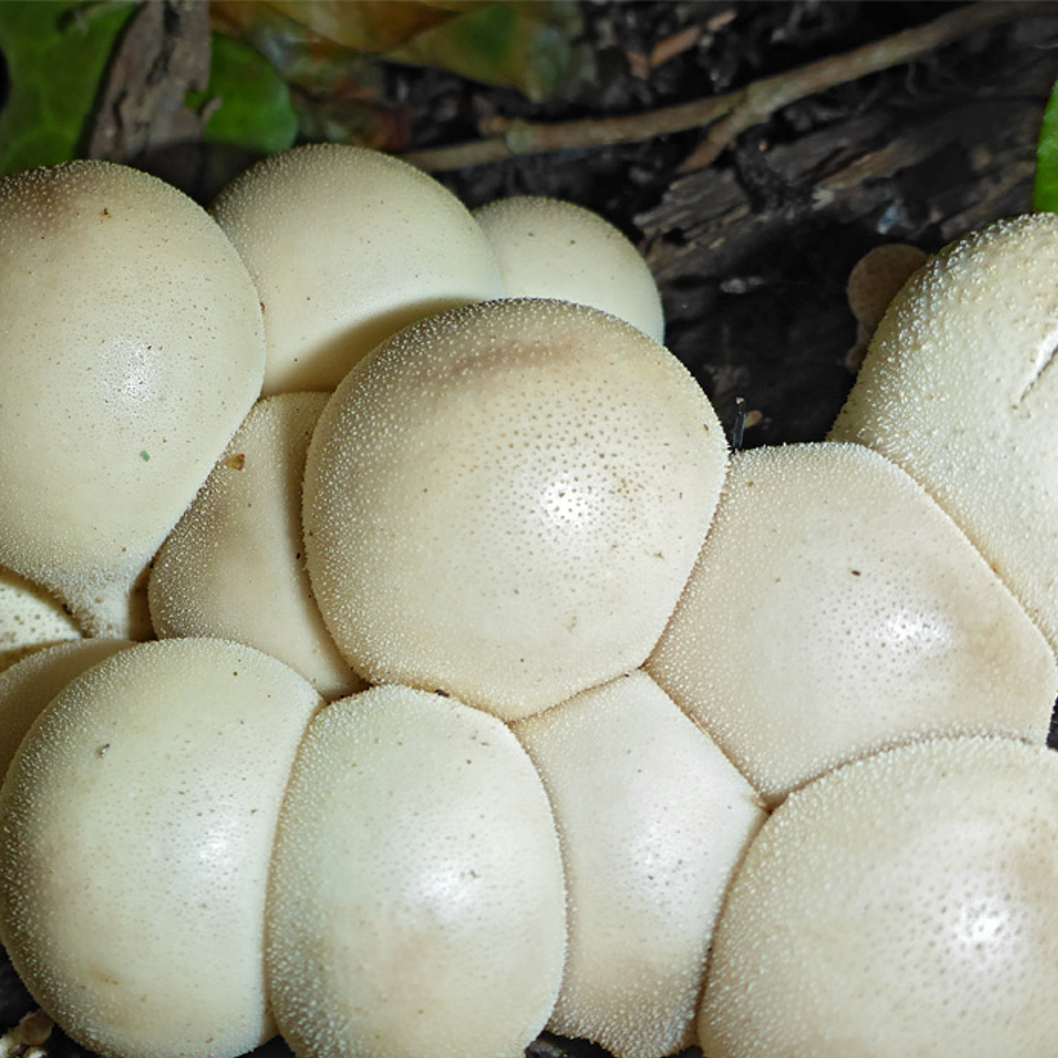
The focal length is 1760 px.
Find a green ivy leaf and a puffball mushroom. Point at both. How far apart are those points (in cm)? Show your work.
Green ivy leaf: pixel (247, 100), depth ≈ 16.2 cm
Puffball mushroom: pixel (72, 372), depth ≈ 11.7 cm
Difference in the image plane ≈ 3.3 cm
Depth difference = 16.2 − 11.7 = 4.5 cm
Total distance = √(difference in the image plane² + depth difference²) = √(3.3² + 4.5²) = 5.6 cm
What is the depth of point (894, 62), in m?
0.15
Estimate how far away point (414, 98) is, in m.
0.17
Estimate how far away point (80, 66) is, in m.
0.16
